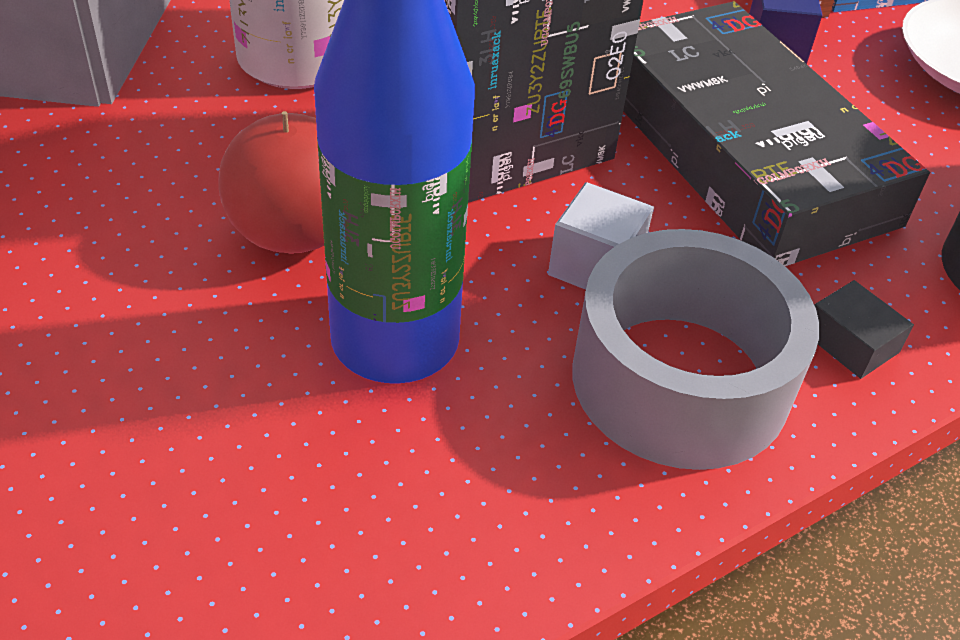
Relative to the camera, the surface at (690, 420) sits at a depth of 44.0 cm.
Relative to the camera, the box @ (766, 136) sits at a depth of 56.4 cm.
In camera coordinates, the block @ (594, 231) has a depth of 50.9 cm.
